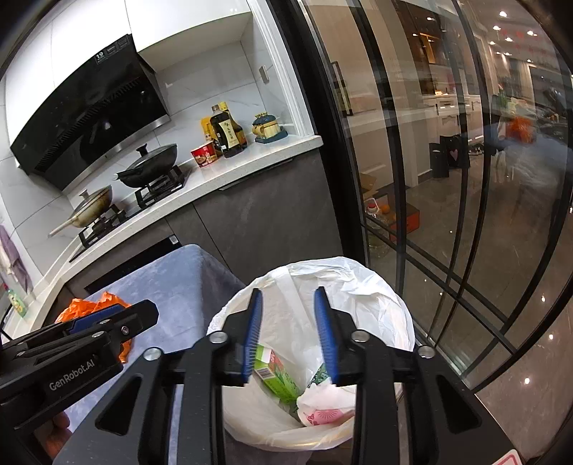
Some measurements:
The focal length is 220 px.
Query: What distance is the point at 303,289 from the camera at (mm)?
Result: 341
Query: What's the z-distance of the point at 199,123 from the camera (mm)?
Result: 1072
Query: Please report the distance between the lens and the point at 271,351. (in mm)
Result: 348
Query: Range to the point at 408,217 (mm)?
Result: 588
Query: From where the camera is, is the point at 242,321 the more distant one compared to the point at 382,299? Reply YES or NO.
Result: NO.
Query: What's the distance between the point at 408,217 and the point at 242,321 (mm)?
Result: 631
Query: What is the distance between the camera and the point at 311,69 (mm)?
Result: 628
